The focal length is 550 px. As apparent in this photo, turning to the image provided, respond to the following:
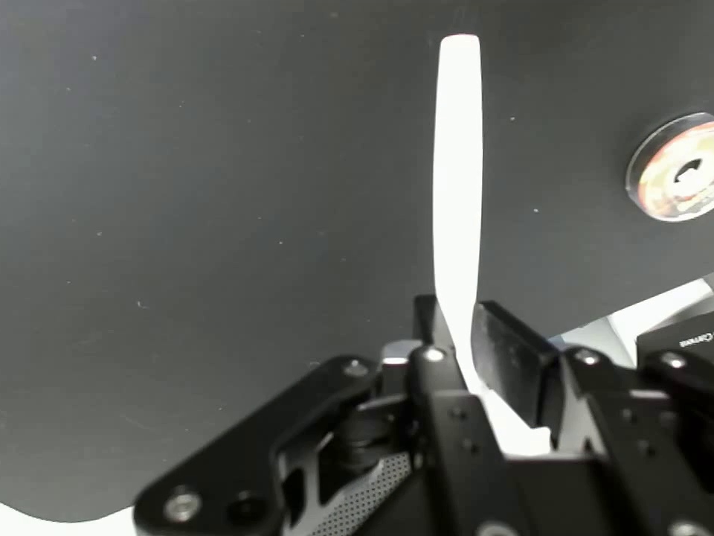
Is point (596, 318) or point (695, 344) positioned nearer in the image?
point (596, 318)

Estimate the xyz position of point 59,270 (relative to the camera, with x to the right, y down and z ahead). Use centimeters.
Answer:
(-19.5, 0.2, 36.3)

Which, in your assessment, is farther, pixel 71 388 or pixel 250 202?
pixel 71 388

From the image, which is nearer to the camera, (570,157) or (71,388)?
(570,157)

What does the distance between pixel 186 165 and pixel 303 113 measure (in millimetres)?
77

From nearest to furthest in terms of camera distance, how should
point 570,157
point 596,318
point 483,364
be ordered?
point 483,364, point 570,157, point 596,318

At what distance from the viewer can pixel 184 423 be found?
0.475 m

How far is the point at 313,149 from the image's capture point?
1.056 feet

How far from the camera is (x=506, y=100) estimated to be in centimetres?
31.2

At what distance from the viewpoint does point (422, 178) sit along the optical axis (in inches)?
13.38

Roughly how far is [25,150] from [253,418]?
27.9cm

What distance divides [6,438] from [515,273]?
44.3 cm

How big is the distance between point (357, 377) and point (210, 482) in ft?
0.128

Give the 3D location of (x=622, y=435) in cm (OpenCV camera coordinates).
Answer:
(4.5, 2.9, 9.2)

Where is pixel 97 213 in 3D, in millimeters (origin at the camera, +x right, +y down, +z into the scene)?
(-159, -34, 338)

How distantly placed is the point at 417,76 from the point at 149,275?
0.217 meters

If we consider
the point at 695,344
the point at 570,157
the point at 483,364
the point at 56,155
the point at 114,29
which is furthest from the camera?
the point at 695,344

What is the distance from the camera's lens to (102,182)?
0.325m

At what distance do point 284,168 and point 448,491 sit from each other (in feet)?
0.898

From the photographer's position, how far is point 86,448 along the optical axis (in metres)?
0.488

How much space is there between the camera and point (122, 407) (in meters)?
0.456

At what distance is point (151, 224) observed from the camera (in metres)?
0.346

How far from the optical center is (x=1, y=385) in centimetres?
42.8
